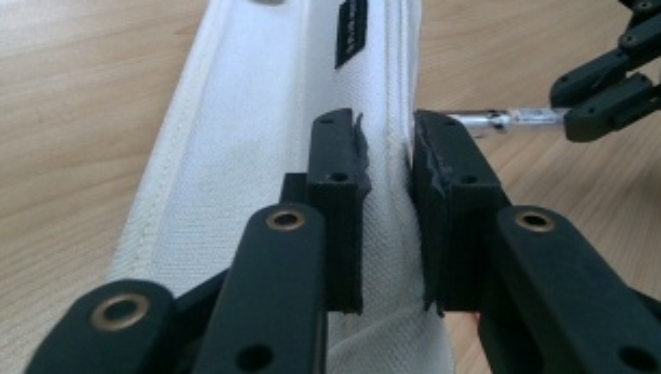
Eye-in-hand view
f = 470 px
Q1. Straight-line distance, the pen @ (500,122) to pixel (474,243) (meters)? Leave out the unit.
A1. 0.153

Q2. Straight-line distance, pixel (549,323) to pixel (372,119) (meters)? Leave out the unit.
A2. 0.078

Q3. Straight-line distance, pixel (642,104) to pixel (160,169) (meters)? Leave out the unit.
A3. 0.216

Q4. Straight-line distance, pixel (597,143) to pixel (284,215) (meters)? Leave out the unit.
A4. 0.303

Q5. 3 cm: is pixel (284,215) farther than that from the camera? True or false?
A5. True

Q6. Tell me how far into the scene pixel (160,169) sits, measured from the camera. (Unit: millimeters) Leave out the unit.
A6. 192

